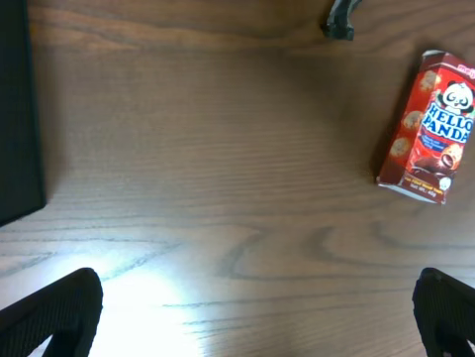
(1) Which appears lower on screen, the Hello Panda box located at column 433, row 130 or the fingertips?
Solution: the fingertips
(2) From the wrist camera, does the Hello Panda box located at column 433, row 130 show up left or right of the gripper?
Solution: right
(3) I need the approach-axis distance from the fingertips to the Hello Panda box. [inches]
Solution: 9.5 inches
